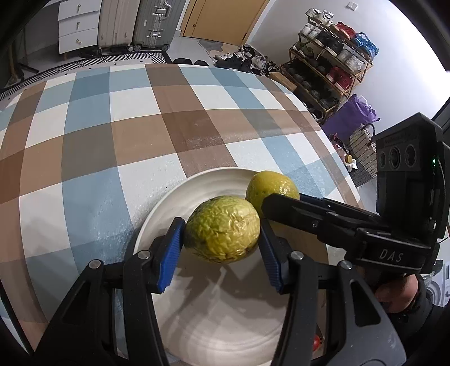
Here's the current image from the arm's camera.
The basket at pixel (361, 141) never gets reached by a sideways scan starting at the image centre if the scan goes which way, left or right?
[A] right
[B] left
B
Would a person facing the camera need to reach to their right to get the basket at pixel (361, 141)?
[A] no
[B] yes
A
